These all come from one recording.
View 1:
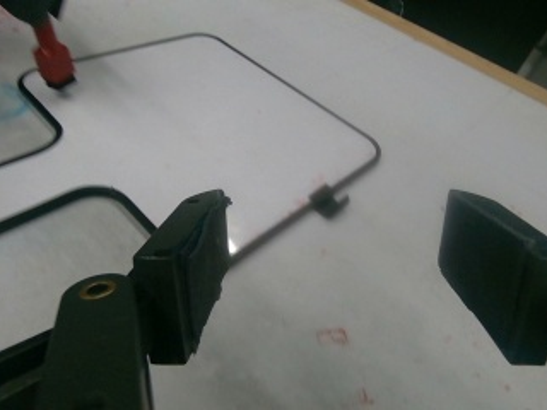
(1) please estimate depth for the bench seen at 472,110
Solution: roughly 320 mm
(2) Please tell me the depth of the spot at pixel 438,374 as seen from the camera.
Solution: roughly 158 mm
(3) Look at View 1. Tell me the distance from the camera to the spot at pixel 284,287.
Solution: roughly 179 mm
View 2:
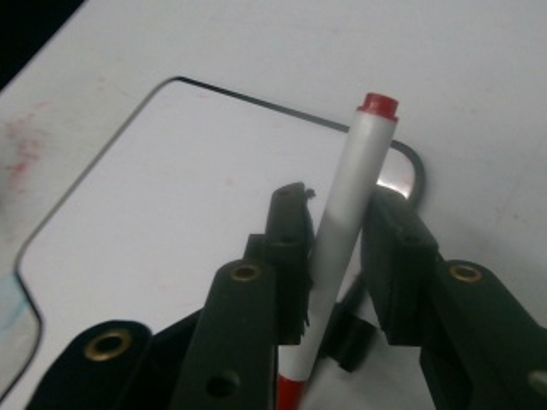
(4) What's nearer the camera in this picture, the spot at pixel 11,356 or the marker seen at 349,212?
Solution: the marker seen at 349,212
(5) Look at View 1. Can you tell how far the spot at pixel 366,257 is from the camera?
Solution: roughly 197 mm
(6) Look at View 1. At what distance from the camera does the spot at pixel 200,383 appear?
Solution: roughly 146 mm
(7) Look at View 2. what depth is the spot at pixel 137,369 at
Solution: roughly 56 mm
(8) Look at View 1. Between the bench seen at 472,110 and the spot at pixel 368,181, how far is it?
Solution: roughly 161 mm
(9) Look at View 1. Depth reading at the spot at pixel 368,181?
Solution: roughly 237 mm
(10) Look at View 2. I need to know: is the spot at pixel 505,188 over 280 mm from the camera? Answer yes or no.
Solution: no
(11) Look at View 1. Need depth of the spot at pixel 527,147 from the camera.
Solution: roughly 293 mm
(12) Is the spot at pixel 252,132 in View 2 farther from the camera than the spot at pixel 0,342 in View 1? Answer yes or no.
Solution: yes
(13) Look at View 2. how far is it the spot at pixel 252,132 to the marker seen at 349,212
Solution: roughly 114 mm
